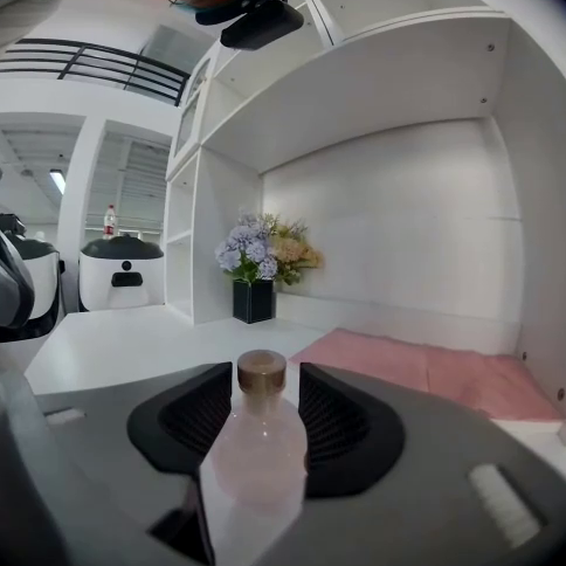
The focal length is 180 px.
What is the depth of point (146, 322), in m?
0.432
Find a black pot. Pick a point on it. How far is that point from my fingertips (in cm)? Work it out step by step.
Where the fingertips would meet: at (260, 366), depth ≈ 10.7 cm
Black pot: at (252, 299), depth ≈ 45.9 cm
Forward = object depth - fingertip depth = 45.9 - 10.7 = 35.2 cm
Right of the fingertips ≈ -4.5 cm
Down from the fingertips ≈ -0.9 cm
Total distance = √(forward² + right² + down²) = √(35.2² + (-4.5)² + (-0.9)²) = 35.5 cm
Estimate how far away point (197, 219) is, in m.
0.420
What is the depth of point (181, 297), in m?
0.629
